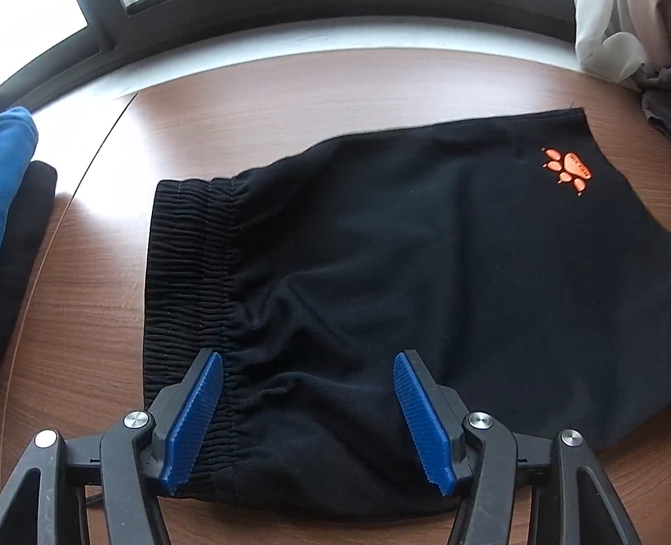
i need the depth for the brown wooden table at <106, 293>
(in millimeters)
approx. 180 millimeters

Camera distance of point <411, 149>? (in millimeters)
approx. 198 millimeters

If I'm looking through this camera, how far away is point <160, 299>? (in millimeters)
approx. 139 millimeters

please estimate depth for point <394, 206>
(in millimeters)
approx. 177 millimeters

Say the depth of point <280, 296>. (in millimeters)
approx. 153 millimeters

Point <99, 264> — depth? (in millimeters)
approx. 192 millimeters

Who's closer to the camera, point <202, 395> or point <73, 270>?
point <202, 395>

